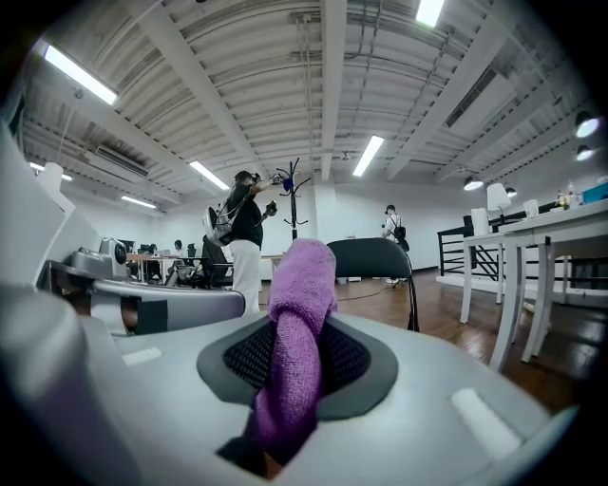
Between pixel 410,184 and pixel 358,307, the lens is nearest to pixel 358,307.
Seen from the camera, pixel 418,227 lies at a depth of 3.31 meters.
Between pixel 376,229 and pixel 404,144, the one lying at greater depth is pixel 376,229.
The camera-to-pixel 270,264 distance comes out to 3.43 meters.
